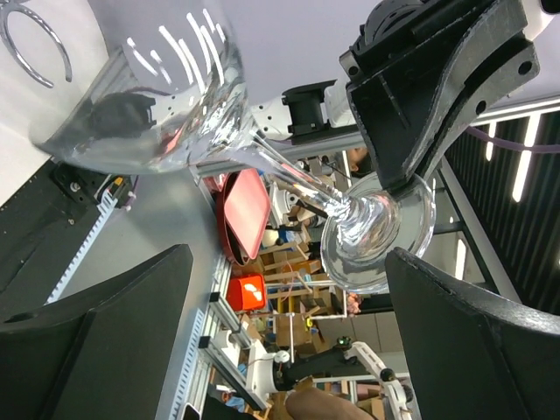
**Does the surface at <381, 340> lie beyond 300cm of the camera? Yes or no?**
yes

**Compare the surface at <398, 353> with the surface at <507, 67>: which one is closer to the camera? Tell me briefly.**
I'd say the surface at <507, 67>.

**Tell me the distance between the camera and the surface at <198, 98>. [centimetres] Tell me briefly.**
Somewhere near 10.3cm.

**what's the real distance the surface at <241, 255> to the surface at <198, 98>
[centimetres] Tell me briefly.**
98.6cm

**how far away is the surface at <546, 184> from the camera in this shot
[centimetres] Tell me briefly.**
Estimated at 319.5cm.

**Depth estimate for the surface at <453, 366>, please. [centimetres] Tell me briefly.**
8.7cm, roughly.

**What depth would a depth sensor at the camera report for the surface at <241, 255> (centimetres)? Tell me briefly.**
Maybe 106.8cm.

